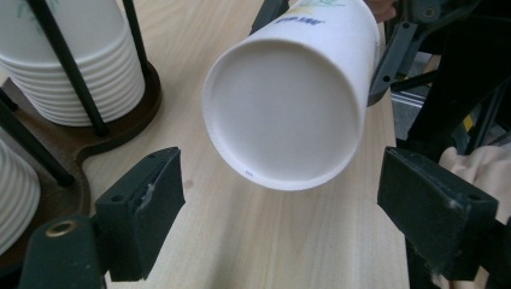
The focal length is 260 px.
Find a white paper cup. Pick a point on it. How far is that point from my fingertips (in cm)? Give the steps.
Where the fingertips would meet: pixel (278, 161), depth ≈ 11.4 cm
White paper cup: pixel (286, 84), depth ≈ 7.7 cm
Forward = object depth - fingertip depth = 7.7 - 11.4 = -3.7 cm
Right of the fingertips ≈ -0.1 cm
Down from the fingertips ≈ -2.5 cm
Distance = √(forward² + right² + down²) = √((-3.7)² + (-0.1)² + (-2.5)²) = 4.5 cm
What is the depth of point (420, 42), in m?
0.127
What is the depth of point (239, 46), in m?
0.076
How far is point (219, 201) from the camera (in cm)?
17.2
